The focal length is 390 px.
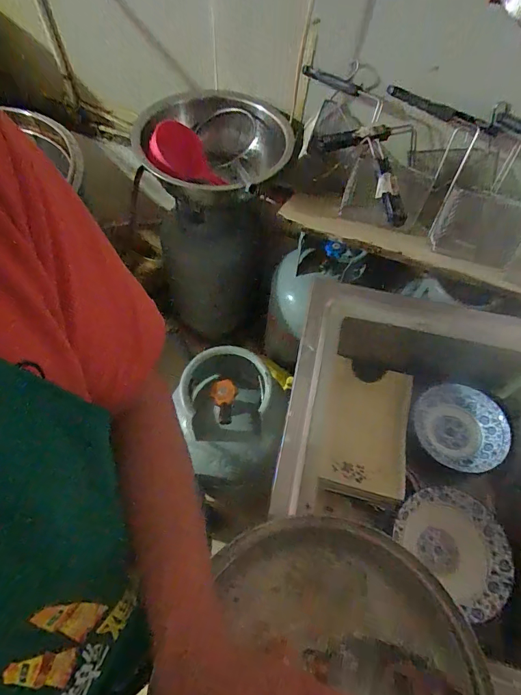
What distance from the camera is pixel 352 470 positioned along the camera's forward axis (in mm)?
799

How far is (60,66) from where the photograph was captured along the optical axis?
49.10 inches

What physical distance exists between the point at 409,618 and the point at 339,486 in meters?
0.312

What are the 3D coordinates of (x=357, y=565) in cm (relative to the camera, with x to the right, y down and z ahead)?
(12.9, 28.9, 51.8)

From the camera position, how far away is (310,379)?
74.0 centimetres

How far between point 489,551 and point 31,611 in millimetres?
798

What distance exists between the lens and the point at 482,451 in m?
0.838

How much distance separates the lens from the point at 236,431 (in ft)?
2.875

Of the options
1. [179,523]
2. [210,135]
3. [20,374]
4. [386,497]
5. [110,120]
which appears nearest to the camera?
[20,374]

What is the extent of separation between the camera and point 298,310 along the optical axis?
1188 millimetres

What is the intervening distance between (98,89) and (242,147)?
22.38 inches

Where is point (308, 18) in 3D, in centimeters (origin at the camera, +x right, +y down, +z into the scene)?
(10.3, -70.3, 83.4)

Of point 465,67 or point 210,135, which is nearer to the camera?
point 465,67

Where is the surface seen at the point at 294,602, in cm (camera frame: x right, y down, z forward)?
(4.3, 32.7, 50.0)

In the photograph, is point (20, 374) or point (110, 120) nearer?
point (20, 374)

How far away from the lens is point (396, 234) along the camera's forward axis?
0.947 meters

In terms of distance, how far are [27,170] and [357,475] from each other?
2.474ft

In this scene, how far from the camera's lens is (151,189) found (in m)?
1.456

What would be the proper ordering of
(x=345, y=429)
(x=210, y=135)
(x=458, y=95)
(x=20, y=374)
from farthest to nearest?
1. (x=210, y=135)
2. (x=458, y=95)
3. (x=345, y=429)
4. (x=20, y=374)

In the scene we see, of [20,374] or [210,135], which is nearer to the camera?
[20,374]

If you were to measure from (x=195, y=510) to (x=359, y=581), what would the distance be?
0.289 meters

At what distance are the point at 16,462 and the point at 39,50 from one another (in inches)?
59.74

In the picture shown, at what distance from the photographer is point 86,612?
0.989 ft
